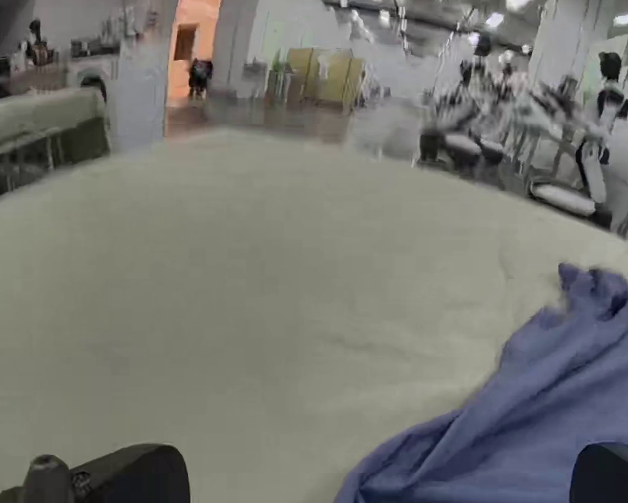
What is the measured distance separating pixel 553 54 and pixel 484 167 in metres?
2.777

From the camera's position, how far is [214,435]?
201 mm

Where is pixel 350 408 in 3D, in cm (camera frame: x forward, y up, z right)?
(23.2, -11.3, 2.4)

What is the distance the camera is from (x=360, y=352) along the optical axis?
28.6 cm

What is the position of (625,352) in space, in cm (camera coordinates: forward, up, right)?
(28.2, -11.7, 36.8)

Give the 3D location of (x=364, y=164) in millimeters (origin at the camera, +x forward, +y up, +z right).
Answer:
(952, 249, 137)

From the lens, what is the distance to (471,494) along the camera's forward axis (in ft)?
0.511

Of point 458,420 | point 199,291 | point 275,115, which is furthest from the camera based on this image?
point 275,115

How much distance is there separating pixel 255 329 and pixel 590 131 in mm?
2647

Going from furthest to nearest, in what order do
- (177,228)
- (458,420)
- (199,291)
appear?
(177,228) → (199,291) → (458,420)

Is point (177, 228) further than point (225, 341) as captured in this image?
Yes

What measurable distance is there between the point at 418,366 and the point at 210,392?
0.172m

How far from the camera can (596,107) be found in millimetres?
1797

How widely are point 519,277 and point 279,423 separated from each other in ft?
1.361

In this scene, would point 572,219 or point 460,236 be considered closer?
point 460,236

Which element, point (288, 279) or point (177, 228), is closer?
point (288, 279)

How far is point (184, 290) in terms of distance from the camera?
1.110 ft

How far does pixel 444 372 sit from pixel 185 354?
0.219 meters

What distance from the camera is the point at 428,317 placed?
0.340 meters

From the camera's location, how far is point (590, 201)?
2.044 meters

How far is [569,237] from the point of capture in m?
0.710

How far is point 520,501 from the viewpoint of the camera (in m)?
0.148

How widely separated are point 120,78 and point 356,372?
8.282 ft
